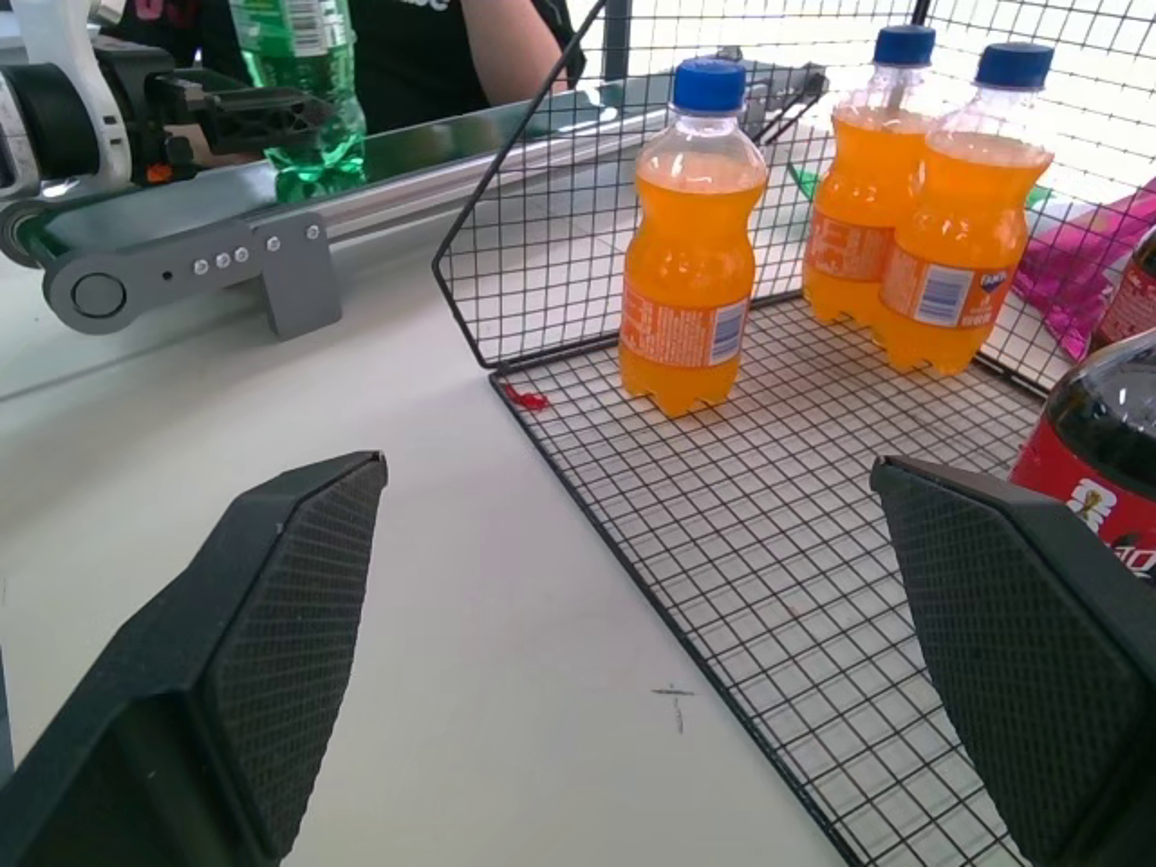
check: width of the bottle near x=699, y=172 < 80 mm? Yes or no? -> yes
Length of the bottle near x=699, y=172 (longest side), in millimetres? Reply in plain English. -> My estimate is 160 mm.
